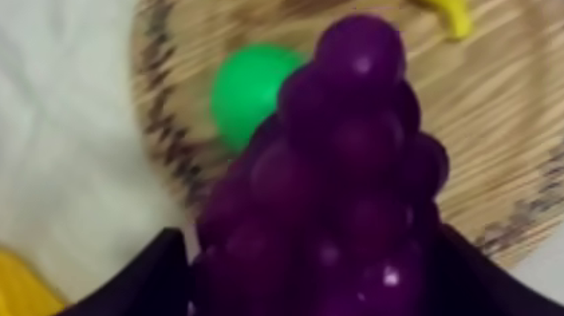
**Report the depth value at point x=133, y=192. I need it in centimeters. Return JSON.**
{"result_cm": 36.8}

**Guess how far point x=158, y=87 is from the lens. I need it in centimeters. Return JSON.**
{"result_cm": 34.5}

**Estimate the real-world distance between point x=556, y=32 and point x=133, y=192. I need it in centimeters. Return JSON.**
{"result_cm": 31.4}

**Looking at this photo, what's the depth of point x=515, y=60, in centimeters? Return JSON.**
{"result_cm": 30.9}

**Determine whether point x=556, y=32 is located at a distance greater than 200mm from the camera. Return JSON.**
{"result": true}

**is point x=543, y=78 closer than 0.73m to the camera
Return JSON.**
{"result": true}

